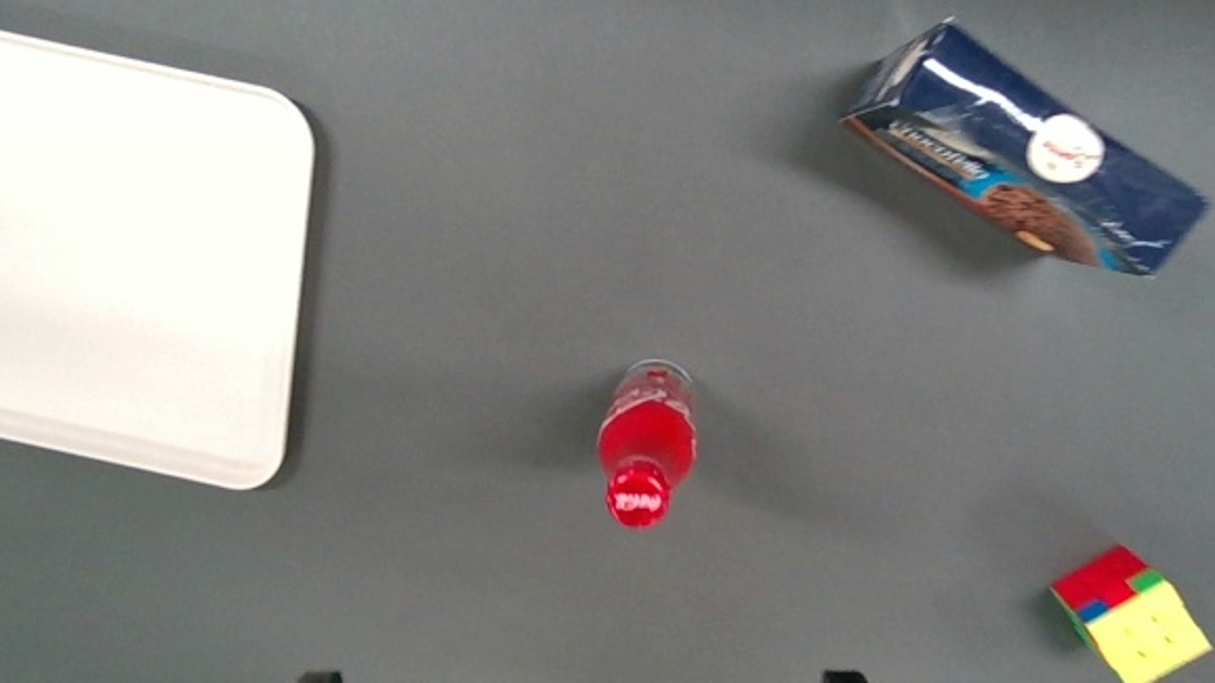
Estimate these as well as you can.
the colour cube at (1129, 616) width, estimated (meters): 0.061
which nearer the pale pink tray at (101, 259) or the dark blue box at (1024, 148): dark blue box
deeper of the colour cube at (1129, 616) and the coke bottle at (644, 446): colour cube
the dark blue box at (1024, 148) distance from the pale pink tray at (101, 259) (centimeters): 56.2
